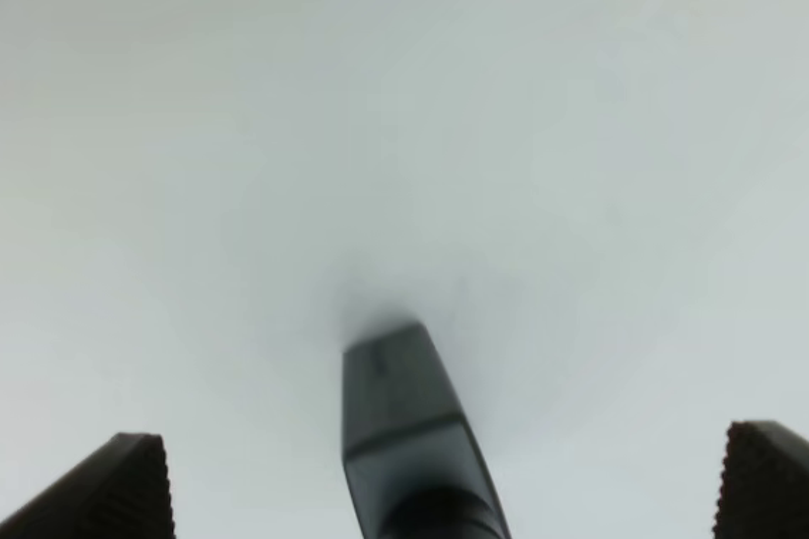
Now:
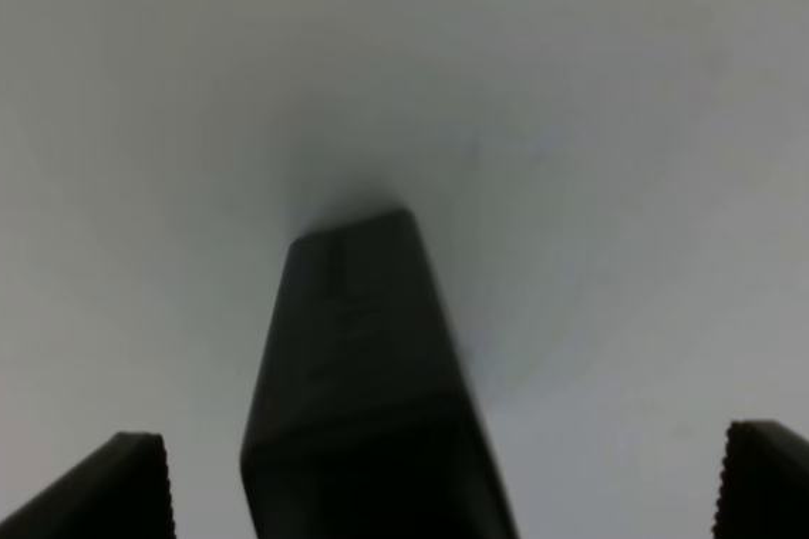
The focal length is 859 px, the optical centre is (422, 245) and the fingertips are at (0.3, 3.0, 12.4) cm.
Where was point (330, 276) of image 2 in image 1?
[373, 370]
